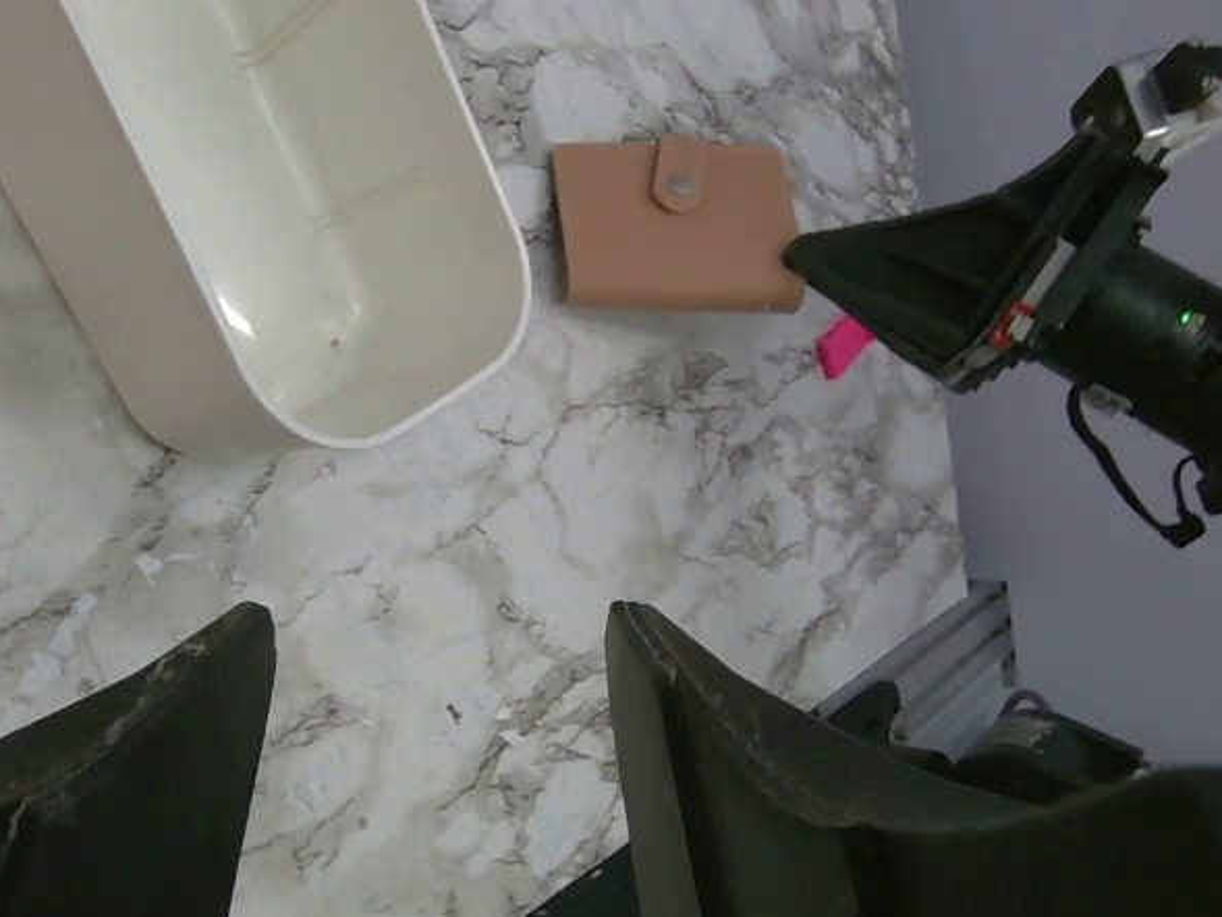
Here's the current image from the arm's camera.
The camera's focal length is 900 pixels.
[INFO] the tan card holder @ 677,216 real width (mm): 104
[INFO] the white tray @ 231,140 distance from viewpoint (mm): 285
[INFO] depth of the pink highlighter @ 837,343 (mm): 555
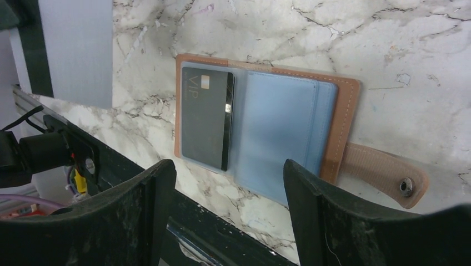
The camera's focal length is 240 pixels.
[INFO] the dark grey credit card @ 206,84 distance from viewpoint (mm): 201
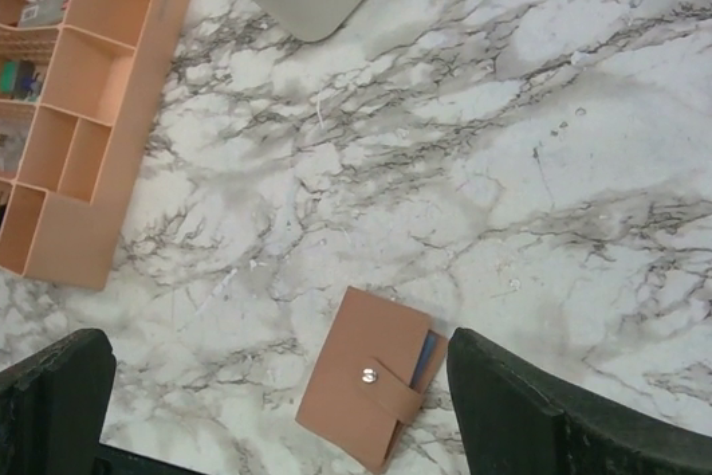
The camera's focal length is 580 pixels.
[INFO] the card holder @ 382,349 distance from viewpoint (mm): 386
